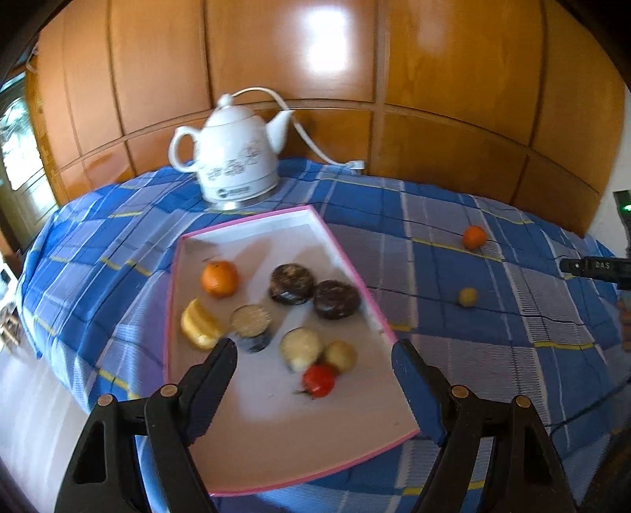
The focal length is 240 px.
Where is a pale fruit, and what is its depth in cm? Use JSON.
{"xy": [340, 355], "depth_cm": 18.0}
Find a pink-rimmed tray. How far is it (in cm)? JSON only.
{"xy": [347, 264], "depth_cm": 24.4}
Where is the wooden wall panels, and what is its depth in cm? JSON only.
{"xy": [434, 98], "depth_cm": 34.3}
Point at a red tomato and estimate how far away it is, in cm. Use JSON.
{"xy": [318, 380], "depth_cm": 16.5}
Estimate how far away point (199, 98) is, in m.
0.42
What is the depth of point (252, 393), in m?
0.18
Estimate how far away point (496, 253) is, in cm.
31.1
